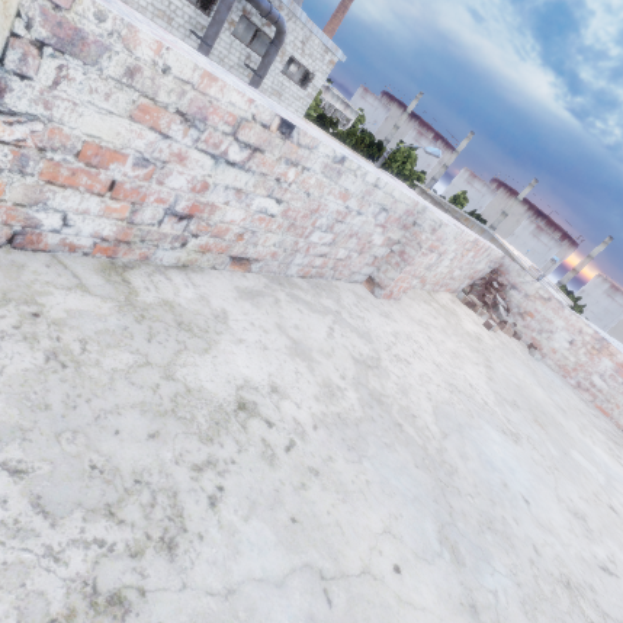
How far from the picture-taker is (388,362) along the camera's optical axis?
9.94ft

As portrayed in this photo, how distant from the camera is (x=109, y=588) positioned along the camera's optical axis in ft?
2.92

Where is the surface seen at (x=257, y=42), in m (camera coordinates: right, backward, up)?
(-3.82, -34.26, 18.09)

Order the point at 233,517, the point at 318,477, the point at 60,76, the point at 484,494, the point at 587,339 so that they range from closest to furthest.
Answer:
the point at 233,517 < the point at 60,76 < the point at 318,477 < the point at 484,494 < the point at 587,339

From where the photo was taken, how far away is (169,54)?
59.9 inches

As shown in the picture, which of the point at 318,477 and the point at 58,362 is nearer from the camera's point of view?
the point at 58,362

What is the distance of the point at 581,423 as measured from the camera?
217 inches

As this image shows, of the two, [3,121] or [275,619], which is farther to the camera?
[3,121]

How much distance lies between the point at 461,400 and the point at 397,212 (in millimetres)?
1444

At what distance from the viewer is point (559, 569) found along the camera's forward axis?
7.37ft

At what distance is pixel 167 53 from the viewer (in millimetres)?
1516

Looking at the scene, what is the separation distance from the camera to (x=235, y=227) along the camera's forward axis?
92.4 inches

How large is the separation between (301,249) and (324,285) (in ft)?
1.81

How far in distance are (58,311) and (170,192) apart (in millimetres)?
682

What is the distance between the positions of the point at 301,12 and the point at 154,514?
99.7 ft

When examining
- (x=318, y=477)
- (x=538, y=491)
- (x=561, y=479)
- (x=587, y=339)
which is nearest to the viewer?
(x=318, y=477)

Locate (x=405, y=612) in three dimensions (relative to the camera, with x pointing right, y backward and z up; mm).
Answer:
(296, -1369, -945)

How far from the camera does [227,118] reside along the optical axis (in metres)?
1.85

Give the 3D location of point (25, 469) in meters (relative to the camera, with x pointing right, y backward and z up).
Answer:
(-0.65, -0.99, -0.36)

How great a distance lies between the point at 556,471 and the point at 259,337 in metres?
2.69

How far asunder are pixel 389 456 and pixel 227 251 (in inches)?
51.3

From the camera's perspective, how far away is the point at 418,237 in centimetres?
391

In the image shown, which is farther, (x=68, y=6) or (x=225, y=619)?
(x=68, y=6)
